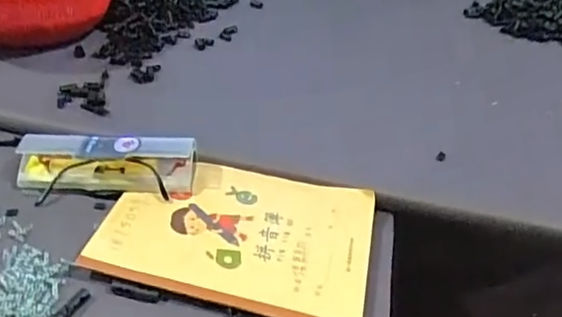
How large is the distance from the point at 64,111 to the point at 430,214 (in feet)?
1.201

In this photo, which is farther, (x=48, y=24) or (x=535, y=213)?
(x=535, y=213)

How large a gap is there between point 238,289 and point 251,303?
15 mm

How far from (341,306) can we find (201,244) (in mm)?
115

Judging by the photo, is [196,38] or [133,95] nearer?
[133,95]

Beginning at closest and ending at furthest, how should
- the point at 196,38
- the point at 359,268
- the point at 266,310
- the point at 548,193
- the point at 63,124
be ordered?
1. the point at 266,310
2. the point at 359,268
3. the point at 63,124
4. the point at 196,38
5. the point at 548,193

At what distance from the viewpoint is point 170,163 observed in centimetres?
50.3

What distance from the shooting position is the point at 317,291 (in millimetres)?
429

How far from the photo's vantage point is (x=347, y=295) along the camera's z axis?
1.404ft

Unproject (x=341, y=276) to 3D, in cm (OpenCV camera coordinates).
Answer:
(4.4, 8.8, 44.5)

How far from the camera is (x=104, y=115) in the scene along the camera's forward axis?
57.3 centimetres

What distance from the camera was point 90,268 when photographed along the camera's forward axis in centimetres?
42.6

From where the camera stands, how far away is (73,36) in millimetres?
671

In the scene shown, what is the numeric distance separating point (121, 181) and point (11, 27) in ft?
0.828

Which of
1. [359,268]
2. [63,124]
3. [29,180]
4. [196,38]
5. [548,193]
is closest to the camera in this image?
[359,268]

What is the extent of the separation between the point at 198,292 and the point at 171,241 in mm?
53

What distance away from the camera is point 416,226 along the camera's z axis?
529 millimetres

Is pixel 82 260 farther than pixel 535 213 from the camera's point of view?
No

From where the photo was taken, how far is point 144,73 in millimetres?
645

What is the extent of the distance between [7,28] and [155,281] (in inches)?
14.47

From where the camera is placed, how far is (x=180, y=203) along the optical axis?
48.8cm

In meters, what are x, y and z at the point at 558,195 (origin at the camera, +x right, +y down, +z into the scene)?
(0.364, 0.047, 0.802)

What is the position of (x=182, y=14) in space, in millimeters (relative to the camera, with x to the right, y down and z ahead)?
(-134, -194, 767)
